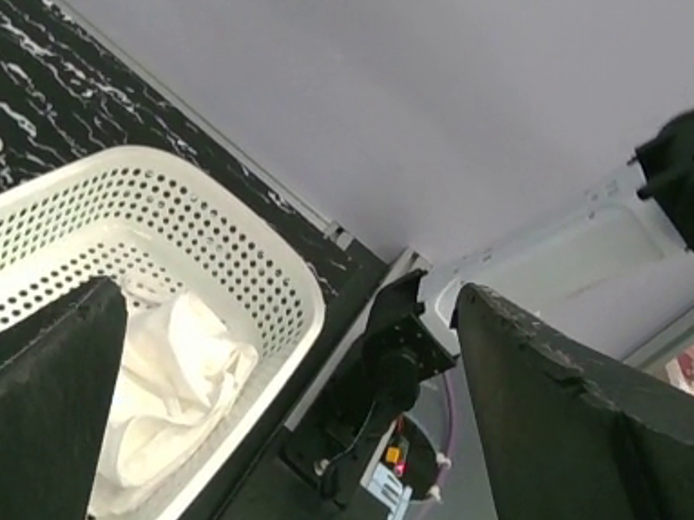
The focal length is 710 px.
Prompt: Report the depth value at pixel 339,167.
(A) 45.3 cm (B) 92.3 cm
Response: B

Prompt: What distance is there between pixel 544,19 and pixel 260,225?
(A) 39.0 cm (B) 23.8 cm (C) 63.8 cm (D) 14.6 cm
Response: A

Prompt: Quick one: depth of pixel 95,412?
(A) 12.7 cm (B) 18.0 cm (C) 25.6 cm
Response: A

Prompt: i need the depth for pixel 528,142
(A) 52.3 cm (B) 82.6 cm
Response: B

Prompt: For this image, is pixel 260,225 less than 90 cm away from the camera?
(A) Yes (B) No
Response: A

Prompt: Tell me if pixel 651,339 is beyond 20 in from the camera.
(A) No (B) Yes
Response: B

